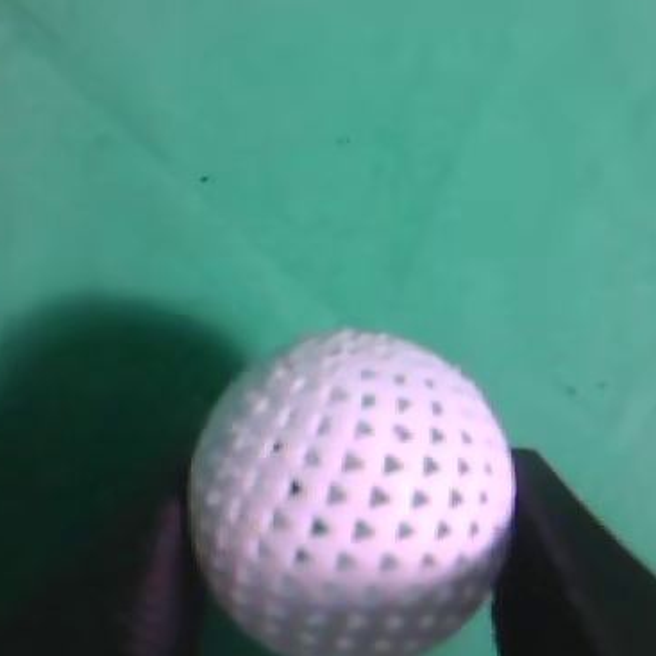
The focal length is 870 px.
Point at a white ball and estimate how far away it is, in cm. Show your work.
Pixel: (353, 492)
Edges: (209, 582), (495, 423)
Span in pixels = sqrt((495 - 209)**2 + (582 - 423)**2) = 327 px
Physical span ~ 3.8 cm
Depth = focal length * physical span / span in pixels = 870 * 3.8 / 327 = 10.1 cm
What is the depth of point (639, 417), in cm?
16.8
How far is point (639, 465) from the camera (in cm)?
16.7
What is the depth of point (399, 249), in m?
0.173
